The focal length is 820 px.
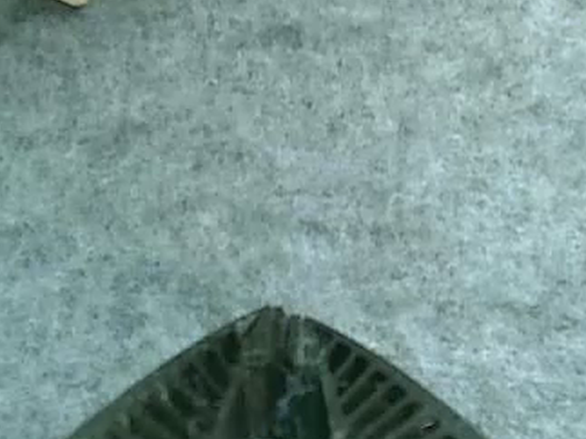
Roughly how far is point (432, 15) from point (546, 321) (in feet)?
0.22

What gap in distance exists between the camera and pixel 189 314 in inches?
6.09

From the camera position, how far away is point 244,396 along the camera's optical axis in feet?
0.37

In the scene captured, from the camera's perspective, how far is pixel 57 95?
16.6cm

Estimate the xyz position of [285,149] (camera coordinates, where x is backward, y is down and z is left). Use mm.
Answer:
(-163, -14, 1)

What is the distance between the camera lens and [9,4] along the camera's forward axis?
172mm

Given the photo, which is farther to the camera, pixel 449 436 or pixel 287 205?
pixel 287 205

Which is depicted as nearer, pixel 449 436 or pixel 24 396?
pixel 449 436

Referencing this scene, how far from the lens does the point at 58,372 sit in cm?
15.2

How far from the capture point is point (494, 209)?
15.9 cm

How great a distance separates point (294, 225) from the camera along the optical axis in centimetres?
15.9

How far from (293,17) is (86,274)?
6.7 cm

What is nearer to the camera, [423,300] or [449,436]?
[449,436]

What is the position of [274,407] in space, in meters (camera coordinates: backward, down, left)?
(-0.118, 0.027, 0.002)

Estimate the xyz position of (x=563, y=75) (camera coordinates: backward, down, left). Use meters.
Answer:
(-0.166, -0.030, -0.056)

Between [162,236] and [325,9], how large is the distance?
58 millimetres

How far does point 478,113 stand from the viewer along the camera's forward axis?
0.16 m

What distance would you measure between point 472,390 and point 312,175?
5.1 cm

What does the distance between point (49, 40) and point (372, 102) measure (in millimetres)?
67

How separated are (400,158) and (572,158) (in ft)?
0.11

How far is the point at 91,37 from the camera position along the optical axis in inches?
6.68
